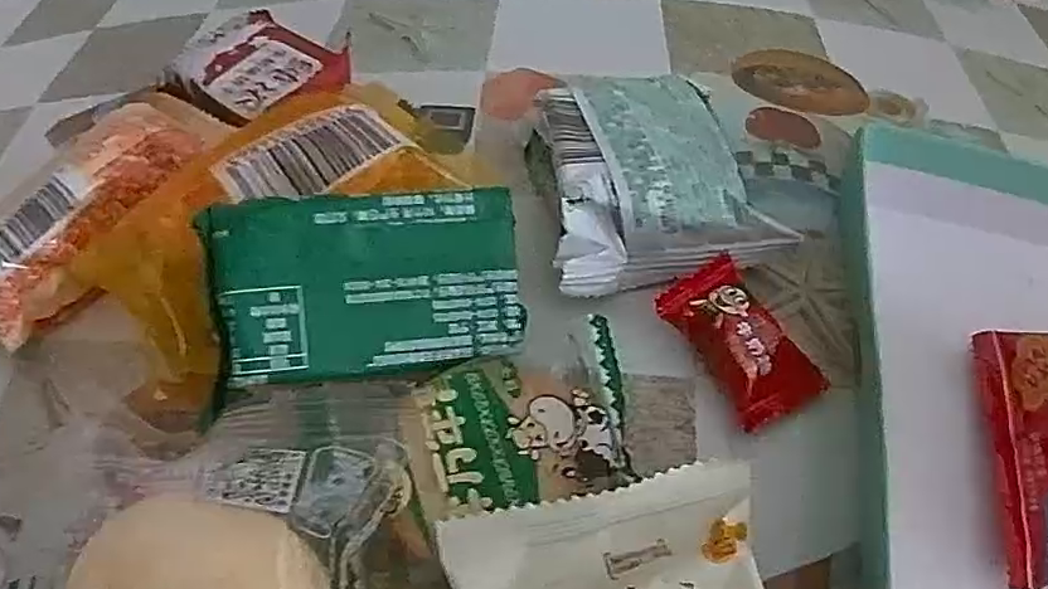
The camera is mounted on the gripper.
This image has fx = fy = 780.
If a robot sorting these two by position mixed up its rule and ordered them right-to-left instead of left-to-right, which comes first, the red snack packet near <736, 336> or the green packet near <393, 280>? The red snack packet.
Compared with the red snack packet near <736, 336>, which side edge of the frame is the green packet near <393, 280> farther from, left or right? Right.
